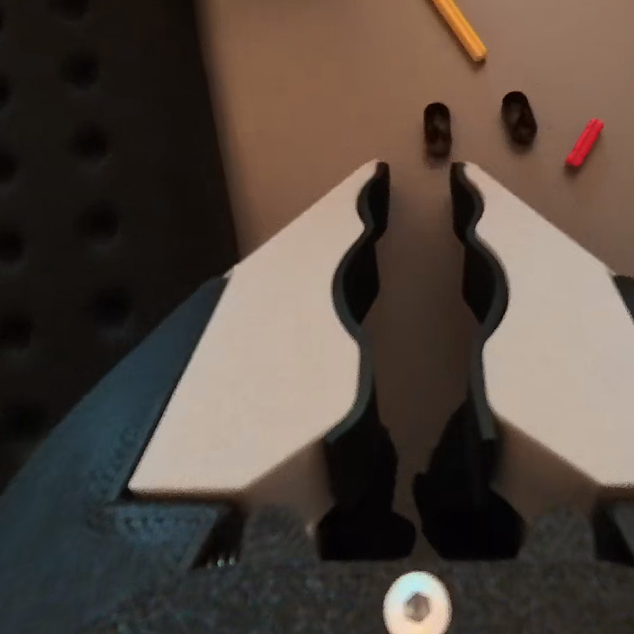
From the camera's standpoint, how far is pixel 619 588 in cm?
5.1

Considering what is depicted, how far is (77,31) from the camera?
0.156m

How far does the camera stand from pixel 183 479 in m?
0.073

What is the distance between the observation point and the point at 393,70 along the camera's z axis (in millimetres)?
156

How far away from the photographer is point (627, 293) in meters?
0.083
